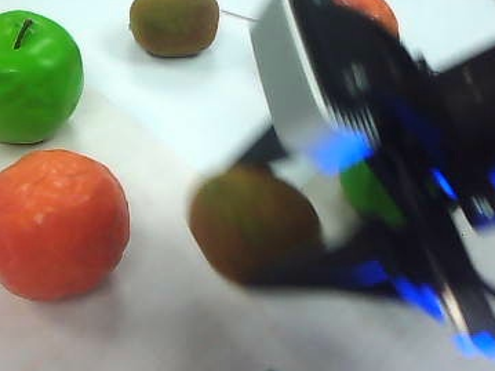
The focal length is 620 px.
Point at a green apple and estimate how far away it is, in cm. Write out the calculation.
Position in the image: (15, 76)
Endpoints: (16, 10), (16, 144)
Size in pixels = 144 - 10 = 134 px
Physical size: about 8.4 cm
Depth = focal length * physical size / size in pixels = 620 * 8.4 / 134 = 38.9 cm
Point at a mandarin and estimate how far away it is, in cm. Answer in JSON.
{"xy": [51, 225], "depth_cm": 28.8}
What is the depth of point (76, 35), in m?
0.501
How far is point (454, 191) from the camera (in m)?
0.247
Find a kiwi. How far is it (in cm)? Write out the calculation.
Position in the image: (175, 19)
Endpoints: (130, 20), (218, 20)
Size in pixels = 218 - 130 = 88 px
Physical size: about 6.8 cm
Depth = focal length * physical size / size in pixels = 620 * 6.8 / 88 = 47.9 cm
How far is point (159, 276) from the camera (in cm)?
35.3
